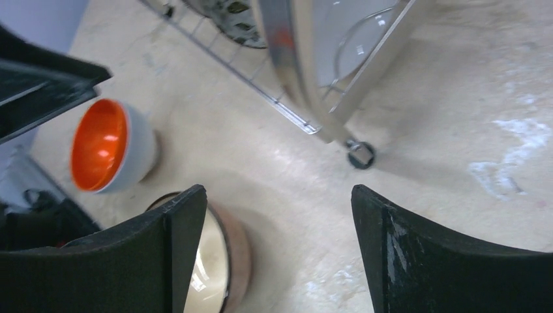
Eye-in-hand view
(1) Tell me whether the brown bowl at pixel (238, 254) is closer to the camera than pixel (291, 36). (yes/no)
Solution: No
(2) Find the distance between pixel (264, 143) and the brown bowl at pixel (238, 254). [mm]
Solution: Somewhere around 119 millimetres.
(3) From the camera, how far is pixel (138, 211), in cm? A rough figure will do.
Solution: Depth: 38 centimetres.
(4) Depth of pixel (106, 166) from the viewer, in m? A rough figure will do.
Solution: About 0.36 metres.
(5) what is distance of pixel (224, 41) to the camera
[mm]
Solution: The depth is 361 millimetres.
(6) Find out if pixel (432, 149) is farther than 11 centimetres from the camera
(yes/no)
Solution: Yes
